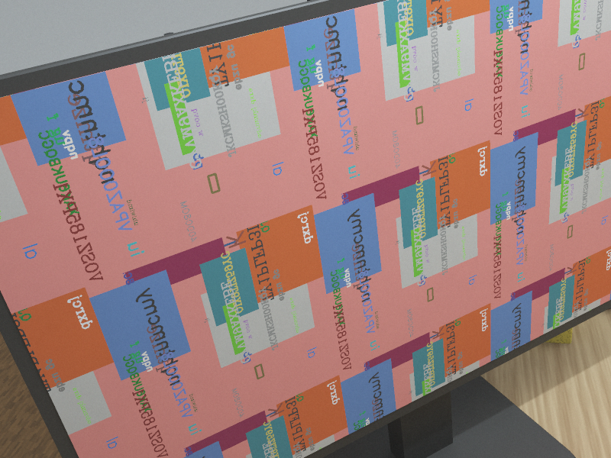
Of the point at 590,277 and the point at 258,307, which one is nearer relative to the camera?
the point at 258,307

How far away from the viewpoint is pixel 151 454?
1.389 ft

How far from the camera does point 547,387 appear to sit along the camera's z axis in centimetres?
65.2

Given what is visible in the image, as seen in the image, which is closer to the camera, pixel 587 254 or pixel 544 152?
pixel 544 152

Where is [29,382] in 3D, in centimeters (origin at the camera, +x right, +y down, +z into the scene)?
(-16.2, 9.0, 36.3)

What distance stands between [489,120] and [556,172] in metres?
0.094

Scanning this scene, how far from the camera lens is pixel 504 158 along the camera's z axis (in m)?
0.467

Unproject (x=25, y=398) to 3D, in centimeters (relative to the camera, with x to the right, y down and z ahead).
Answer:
(-99.8, 60.6, 220.3)

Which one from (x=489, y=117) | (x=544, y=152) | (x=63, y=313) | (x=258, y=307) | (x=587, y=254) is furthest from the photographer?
(x=587, y=254)

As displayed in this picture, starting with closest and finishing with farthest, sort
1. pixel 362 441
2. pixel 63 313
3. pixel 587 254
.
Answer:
pixel 63 313
pixel 587 254
pixel 362 441

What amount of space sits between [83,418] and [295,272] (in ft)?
0.535

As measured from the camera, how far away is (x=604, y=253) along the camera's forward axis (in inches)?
22.49

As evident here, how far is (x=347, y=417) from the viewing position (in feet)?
1.637

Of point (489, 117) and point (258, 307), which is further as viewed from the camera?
point (489, 117)

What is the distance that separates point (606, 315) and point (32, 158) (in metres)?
0.666

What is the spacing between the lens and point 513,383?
663 mm

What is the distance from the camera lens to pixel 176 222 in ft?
1.200

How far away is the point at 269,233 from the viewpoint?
39.8 cm

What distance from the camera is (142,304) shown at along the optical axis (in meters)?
0.376

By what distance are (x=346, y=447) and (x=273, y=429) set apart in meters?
0.170

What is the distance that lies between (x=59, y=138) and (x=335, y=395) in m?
0.285

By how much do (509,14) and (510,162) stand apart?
110 mm

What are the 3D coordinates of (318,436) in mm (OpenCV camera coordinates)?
(10, 165, 491)
